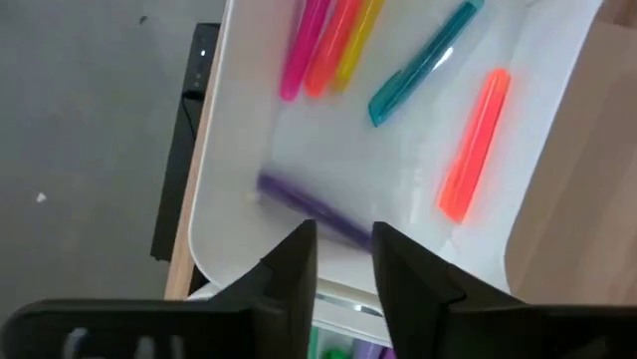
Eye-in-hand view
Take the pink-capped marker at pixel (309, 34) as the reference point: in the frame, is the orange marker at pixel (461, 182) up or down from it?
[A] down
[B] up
[A] down
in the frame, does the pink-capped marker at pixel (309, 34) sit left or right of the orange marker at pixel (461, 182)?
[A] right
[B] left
[B] left
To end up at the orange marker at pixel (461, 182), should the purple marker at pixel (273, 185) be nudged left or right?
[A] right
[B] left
[A] right
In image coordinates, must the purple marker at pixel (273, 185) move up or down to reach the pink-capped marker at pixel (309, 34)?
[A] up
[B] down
[A] up
